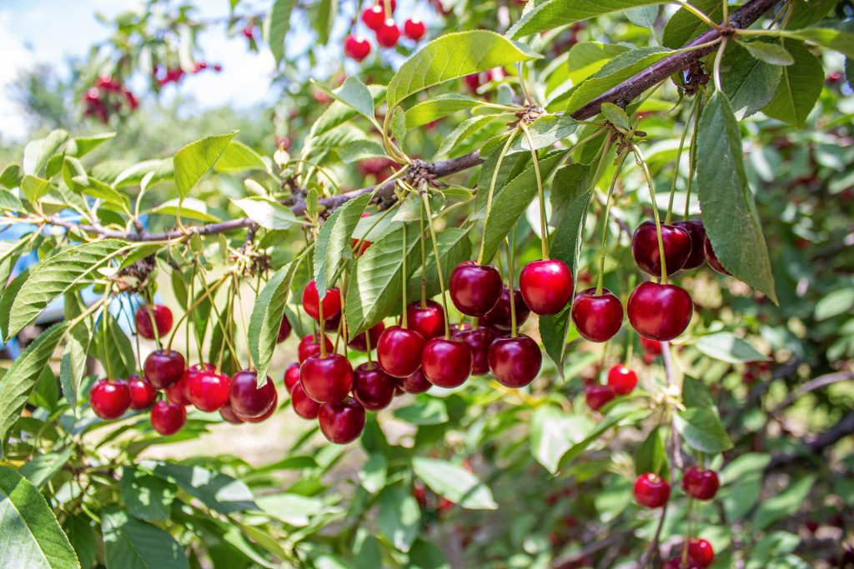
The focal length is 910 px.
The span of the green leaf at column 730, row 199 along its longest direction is six centimetres.
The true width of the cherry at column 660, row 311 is two centimetres.
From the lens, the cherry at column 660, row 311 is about thirty-two centimetres away.
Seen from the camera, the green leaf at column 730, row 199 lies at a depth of twenty-eight centimetres.
